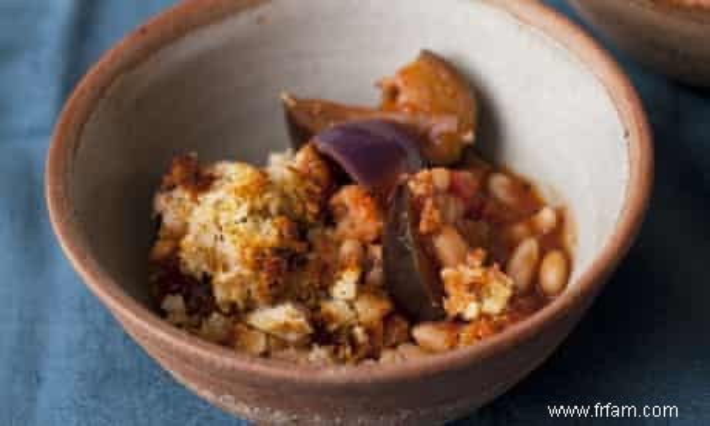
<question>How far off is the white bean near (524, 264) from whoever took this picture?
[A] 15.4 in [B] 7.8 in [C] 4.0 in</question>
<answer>[A] 15.4 in</answer>
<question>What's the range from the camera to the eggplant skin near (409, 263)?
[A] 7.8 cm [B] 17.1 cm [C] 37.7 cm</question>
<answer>[C] 37.7 cm</answer>
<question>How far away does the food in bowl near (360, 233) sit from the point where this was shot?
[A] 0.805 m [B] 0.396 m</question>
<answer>[B] 0.396 m</answer>
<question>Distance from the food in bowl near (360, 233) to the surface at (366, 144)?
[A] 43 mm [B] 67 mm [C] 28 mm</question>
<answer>[C] 28 mm</answer>
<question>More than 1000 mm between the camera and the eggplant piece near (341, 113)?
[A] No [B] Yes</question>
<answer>[A] No</answer>
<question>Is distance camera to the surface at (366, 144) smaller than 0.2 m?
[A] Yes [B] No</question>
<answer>[B] No</answer>
